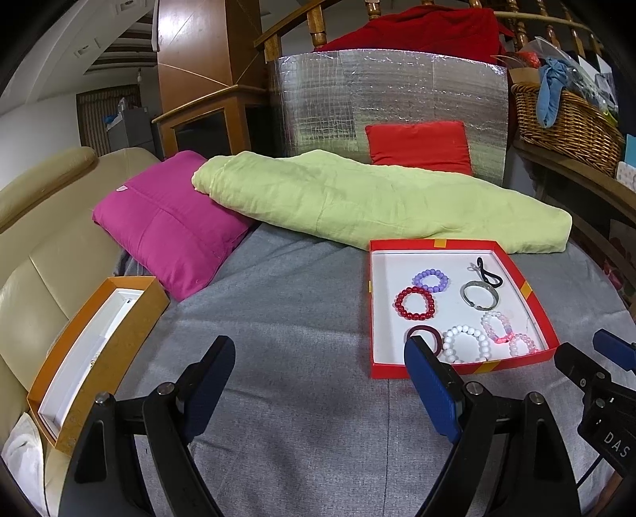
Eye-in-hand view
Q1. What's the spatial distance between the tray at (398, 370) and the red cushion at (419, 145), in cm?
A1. About 85.1 cm.

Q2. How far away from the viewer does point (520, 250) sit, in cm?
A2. Point (520, 250) sits about 39.2 cm away.

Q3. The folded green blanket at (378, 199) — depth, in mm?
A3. 452 mm from the camera.

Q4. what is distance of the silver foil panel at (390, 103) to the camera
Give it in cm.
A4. 76.7 cm or so.

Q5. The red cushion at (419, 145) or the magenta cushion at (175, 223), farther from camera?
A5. The red cushion is more distant.

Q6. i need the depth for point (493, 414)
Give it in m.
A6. It's about 0.053 m away.

